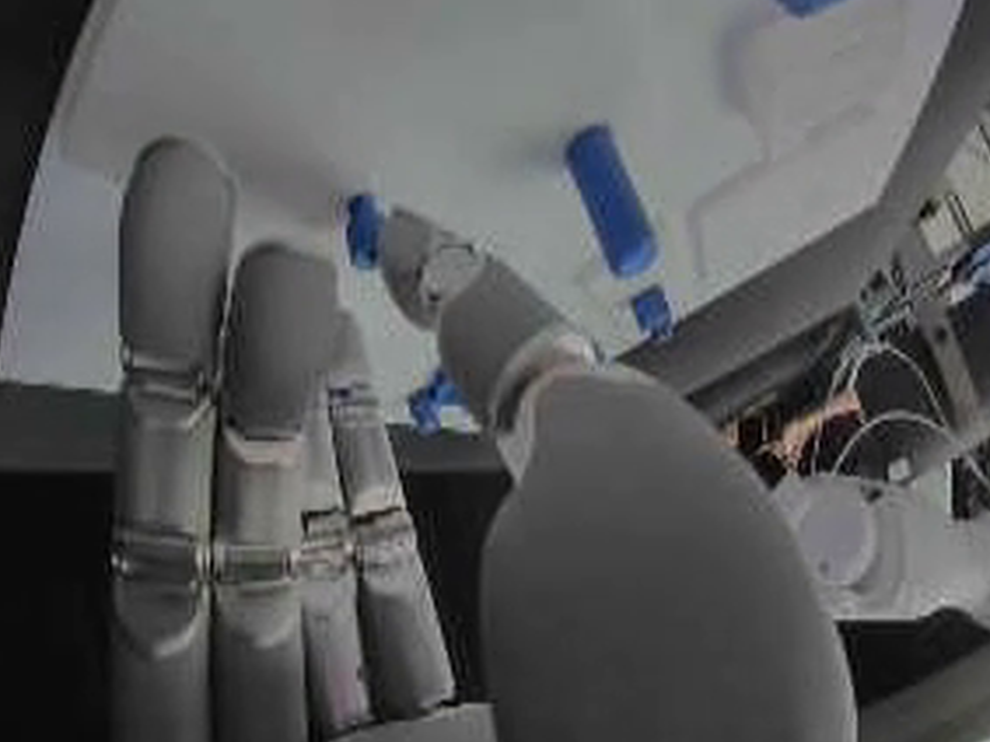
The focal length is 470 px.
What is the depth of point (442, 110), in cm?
12.3
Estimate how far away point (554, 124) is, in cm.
14.2
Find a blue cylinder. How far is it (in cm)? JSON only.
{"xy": [606, 187], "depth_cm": 13.0}
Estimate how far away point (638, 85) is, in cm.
13.6
